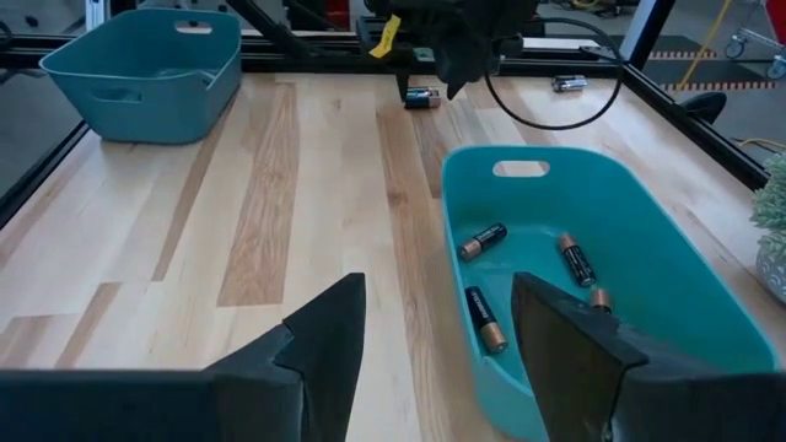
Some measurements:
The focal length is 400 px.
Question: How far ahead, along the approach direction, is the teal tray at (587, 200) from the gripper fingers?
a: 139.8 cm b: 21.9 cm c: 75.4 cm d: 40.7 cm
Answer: b

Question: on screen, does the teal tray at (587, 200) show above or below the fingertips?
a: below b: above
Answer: b

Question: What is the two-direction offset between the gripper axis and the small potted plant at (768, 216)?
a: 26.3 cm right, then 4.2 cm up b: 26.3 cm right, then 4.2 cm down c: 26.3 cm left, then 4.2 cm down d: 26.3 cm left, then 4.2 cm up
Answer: b

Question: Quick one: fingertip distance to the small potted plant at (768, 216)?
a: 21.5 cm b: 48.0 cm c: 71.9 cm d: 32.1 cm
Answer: d

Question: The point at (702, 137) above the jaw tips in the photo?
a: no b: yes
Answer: b

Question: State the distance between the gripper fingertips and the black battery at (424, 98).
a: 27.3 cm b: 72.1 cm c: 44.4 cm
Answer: c

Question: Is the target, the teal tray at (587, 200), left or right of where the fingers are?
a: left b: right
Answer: b

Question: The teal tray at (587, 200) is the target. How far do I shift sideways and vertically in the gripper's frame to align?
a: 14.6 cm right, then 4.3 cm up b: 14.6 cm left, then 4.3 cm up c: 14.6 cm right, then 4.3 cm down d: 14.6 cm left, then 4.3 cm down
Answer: c

